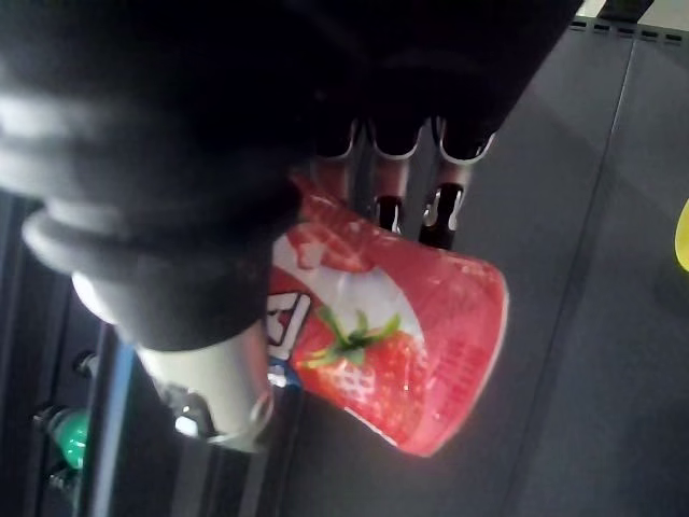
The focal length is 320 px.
Camera-to-spot at pixel (x=244, y=319) range? [mm]
Answer:
68
Taking 48 mm as the threshold, is the red container seen at (x=403, y=361) beyond it from the camera?
Answer:
yes
How far is the red container seen at (x=403, y=361) from the spot at pixel (x=343, y=264)? [mm]
Answer:
32
What is the distance between the camera and the spot at pixel (x=252, y=327)? [mm]
Answer:
71
